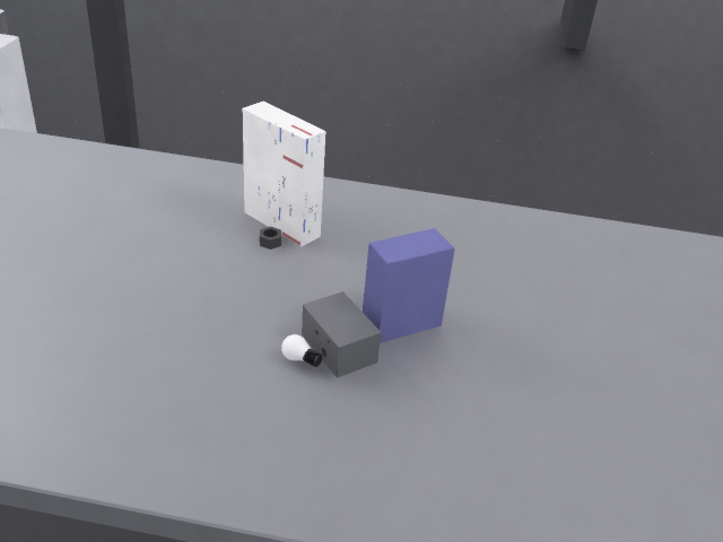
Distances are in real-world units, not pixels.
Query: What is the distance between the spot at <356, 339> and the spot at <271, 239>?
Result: 0.222m
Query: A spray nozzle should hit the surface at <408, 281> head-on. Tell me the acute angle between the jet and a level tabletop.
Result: 0°
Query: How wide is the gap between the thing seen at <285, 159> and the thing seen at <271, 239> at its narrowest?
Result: 0.006m
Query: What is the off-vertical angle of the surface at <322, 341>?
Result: 0°
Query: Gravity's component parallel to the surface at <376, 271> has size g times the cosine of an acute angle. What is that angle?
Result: 0°
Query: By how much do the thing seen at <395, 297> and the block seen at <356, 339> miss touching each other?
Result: 0.015m
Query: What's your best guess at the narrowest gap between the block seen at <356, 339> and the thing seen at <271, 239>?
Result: 0.150m
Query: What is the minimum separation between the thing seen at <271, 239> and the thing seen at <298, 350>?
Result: 0.175m
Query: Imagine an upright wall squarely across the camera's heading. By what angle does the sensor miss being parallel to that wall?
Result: 36°
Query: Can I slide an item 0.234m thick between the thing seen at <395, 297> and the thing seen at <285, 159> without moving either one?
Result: no
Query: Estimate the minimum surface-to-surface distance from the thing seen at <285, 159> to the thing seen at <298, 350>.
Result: 0.180m
